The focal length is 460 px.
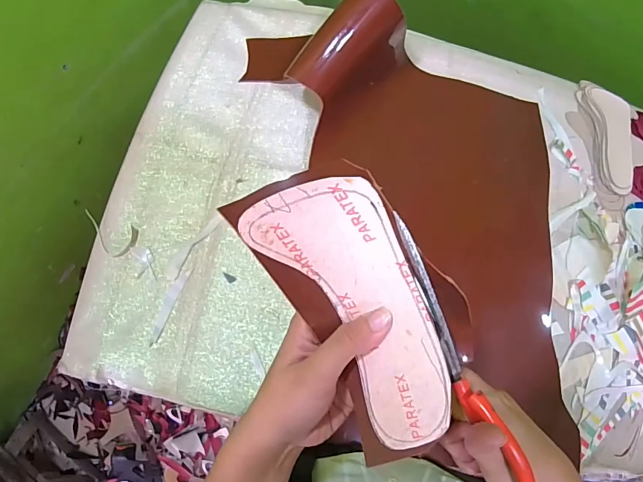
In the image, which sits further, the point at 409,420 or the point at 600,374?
the point at 600,374

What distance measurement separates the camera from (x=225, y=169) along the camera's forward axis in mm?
602

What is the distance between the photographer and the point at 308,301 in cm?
26.6

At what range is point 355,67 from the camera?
1.750ft

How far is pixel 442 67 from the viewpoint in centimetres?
63.6

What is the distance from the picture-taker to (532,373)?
1.584 ft

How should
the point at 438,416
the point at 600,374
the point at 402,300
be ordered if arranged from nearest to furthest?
the point at 438,416 → the point at 402,300 → the point at 600,374

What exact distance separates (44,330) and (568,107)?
4.310ft

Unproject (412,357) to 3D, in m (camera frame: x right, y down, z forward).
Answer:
(0.050, 0.065, 0.247)

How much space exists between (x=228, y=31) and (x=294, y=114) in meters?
0.184

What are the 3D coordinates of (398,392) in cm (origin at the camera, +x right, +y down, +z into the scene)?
(4.2, 8.5, 24.5)

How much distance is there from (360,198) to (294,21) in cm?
54.5

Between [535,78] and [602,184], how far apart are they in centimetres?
20.1

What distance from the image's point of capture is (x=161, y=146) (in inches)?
23.85

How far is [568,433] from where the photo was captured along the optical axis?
17.64 inches

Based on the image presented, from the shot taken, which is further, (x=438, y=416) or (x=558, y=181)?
(x=558, y=181)

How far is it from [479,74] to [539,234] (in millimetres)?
266

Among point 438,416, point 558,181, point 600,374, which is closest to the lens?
point 438,416

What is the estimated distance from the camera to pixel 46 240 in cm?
92.0

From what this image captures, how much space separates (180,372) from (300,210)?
36.9 centimetres

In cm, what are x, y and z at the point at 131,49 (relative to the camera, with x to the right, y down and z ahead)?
(-38.3, -38.1, 80.5)

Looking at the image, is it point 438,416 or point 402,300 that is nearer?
point 438,416

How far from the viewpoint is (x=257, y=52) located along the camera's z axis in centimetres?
65.4
